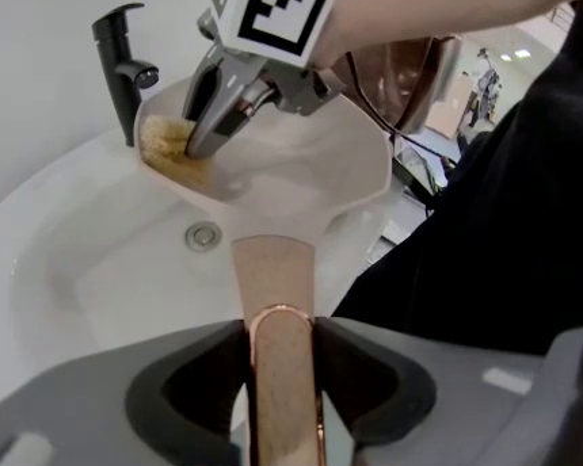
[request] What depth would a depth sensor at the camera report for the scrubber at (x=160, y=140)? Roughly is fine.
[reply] 0.16 m
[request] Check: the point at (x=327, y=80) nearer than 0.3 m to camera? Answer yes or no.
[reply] yes
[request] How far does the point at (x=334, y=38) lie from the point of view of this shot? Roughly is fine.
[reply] 0.13 m
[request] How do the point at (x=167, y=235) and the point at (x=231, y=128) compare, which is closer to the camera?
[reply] the point at (x=231, y=128)
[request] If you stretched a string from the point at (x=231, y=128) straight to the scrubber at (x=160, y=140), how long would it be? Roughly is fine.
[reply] 0.07 m
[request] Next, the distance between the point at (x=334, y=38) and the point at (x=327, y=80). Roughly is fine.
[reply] 0.05 m
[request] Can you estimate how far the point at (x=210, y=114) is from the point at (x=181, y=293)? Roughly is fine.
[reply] 0.21 m
